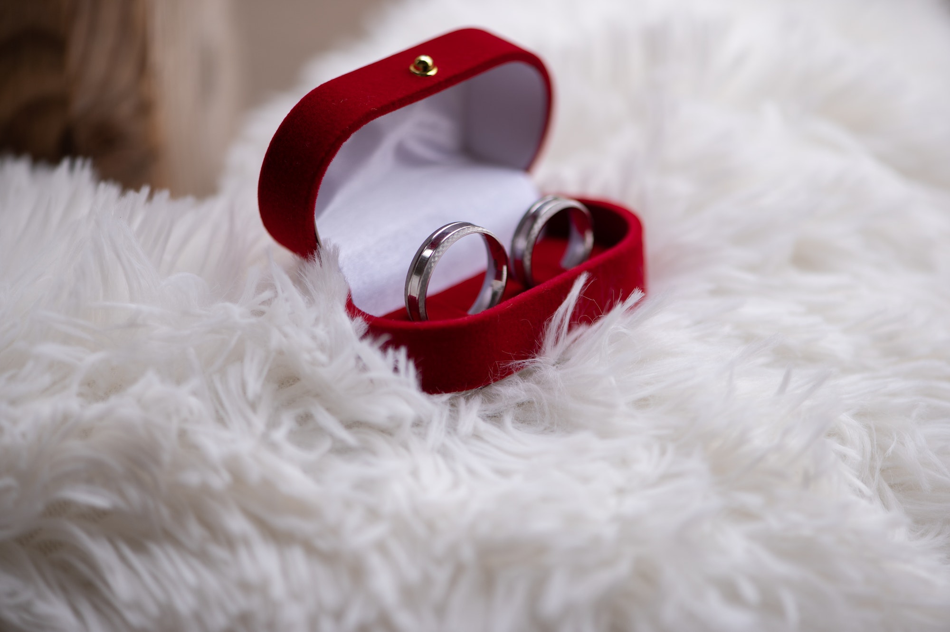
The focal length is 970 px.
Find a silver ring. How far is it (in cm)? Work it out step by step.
Position in the image: (436, 253)
Opposite edges: (405, 283), (506, 253)
Span in pixels = √((506 − 405)² + (283 − 253)²) = 105 px
Actual span ≈ 2.2 cm
Distance = focal length × actual span ÷ span in pixels = 970 × 2.2 ÷ 105 = 20.3 cm
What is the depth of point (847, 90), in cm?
29.4
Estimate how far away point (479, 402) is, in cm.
20.1
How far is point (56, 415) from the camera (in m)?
0.181
